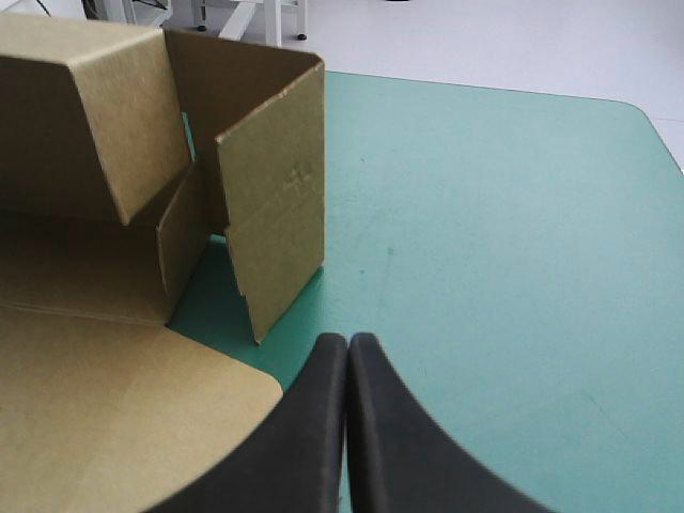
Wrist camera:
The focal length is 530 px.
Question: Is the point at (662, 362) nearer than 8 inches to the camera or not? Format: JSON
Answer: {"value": false}

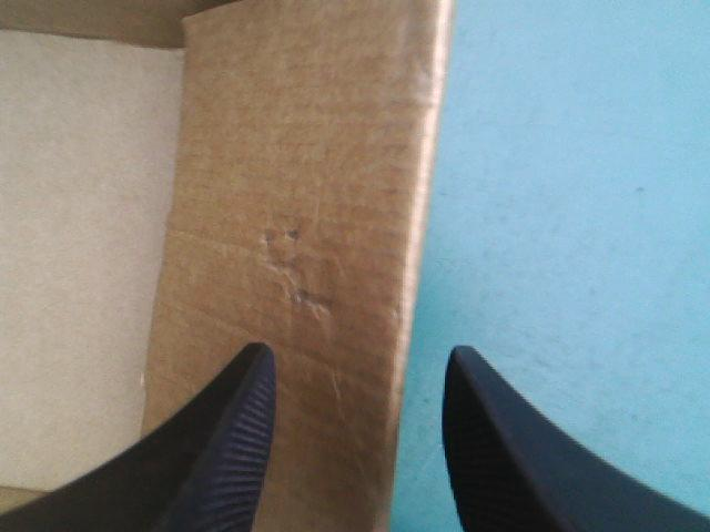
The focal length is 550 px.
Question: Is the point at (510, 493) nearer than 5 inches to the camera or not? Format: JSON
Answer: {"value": true}

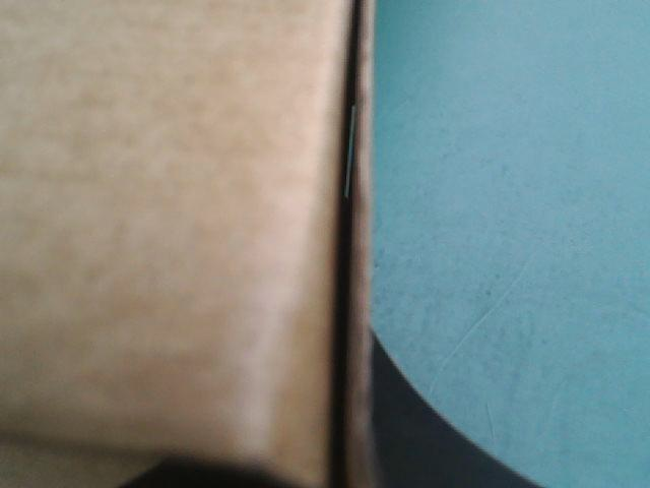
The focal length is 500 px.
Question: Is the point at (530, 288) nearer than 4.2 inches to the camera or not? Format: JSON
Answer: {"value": false}

